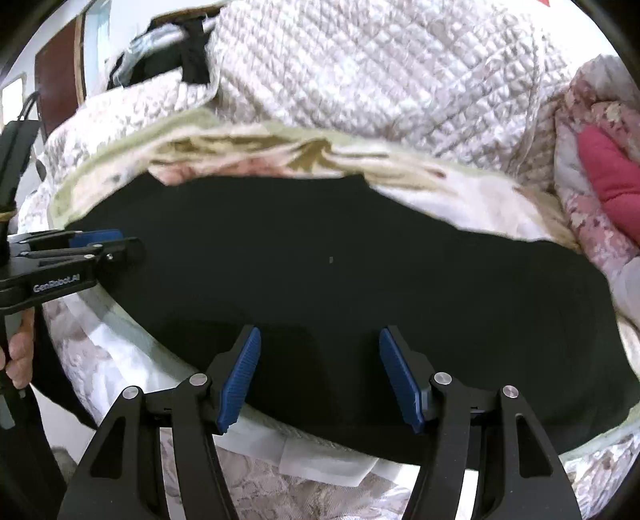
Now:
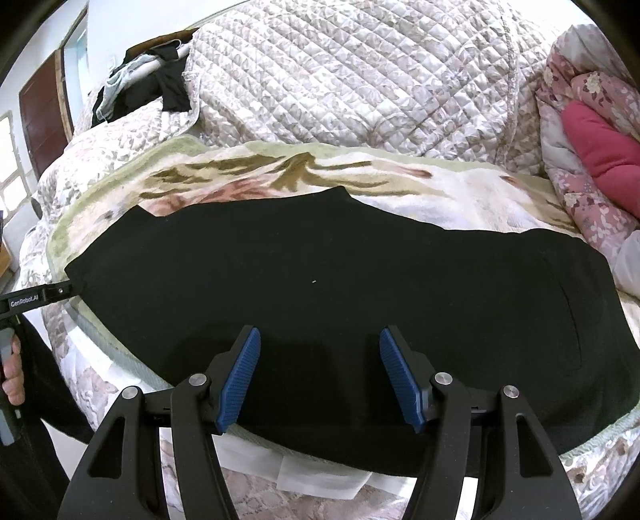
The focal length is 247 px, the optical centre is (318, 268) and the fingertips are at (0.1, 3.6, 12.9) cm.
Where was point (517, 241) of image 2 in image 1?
[524, 249]
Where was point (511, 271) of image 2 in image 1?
[518, 277]
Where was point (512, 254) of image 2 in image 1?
[519, 262]
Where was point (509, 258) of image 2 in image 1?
[516, 266]
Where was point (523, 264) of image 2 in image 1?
[529, 272]
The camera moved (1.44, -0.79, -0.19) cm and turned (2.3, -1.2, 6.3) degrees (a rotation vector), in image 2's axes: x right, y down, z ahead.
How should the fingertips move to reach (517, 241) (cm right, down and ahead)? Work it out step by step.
In image 1: (524, 249)
Lens distortion: too large to triangulate
Depth by eye ≈ 16.0 cm
Right of the camera ≈ 17.1 cm
Down from the camera ≈ -2.3 cm
From the fingertips = (right, down, depth) - fingertips = (17.1, -2.3, 16.0) - (0.1, 3.6, 12.9) = (17.0, -5.9, 3.1) cm
Between the fingers? no
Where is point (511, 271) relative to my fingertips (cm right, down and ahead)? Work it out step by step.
In image 1: (518, 277)
Lens distortion: too large to triangulate
Depth by eye ≈ 14.1 cm
Right of the camera ≈ 14.3 cm
Down from the camera ≈ 0.3 cm
From the fingertips = (right, down, depth) - fingertips = (14.3, 0.3, 14.1) - (0.1, 3.6, 12.9) = (14.2, -3.3, 1.2) cm
Between the fingers? no
